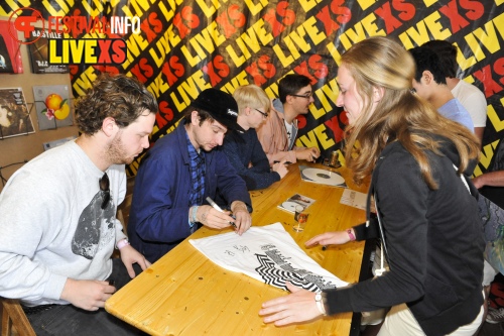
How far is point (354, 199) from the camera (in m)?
2.312
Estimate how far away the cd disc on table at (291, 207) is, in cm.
205.0
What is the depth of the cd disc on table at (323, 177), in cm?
273.8
